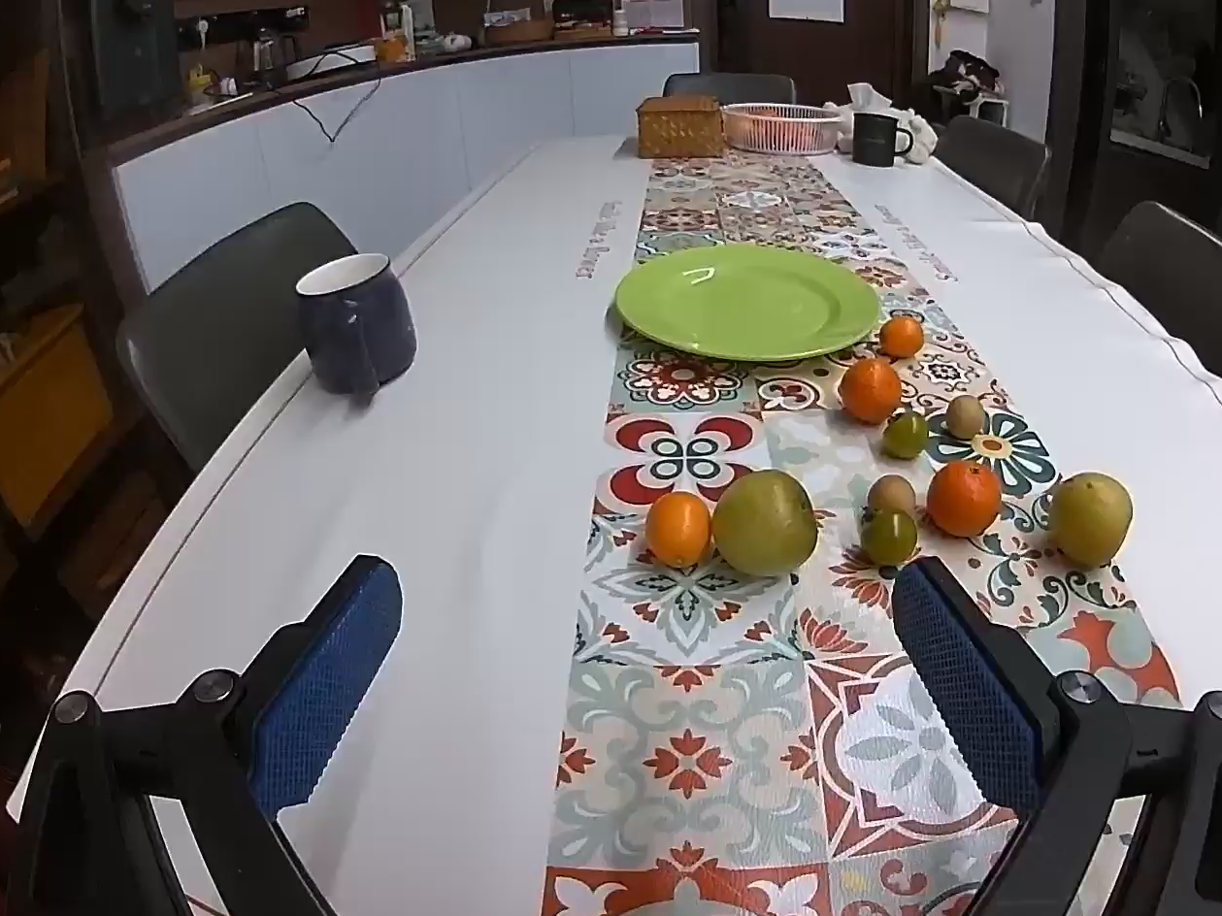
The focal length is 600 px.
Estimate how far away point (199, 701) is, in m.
0.06
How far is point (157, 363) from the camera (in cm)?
37.0
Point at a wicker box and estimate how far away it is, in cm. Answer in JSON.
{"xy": [672, 123], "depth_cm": 101.9}
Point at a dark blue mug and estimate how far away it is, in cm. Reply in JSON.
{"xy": [353, 312], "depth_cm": 38.2}
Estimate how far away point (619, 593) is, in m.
0.27
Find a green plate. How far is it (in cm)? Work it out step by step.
Pixel: (747, 304)
Edges: (615, 303), (877, 303)
Span in pixels = 877 - 615 = 262 px
Real span ≈ 21.6 cm
Distance from the camera = focal length × real span / span in pixels = 600 × 21.6 / 262 = 49.5 cm
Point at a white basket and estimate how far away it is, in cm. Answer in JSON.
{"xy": [758, 128], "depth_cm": 106.6}
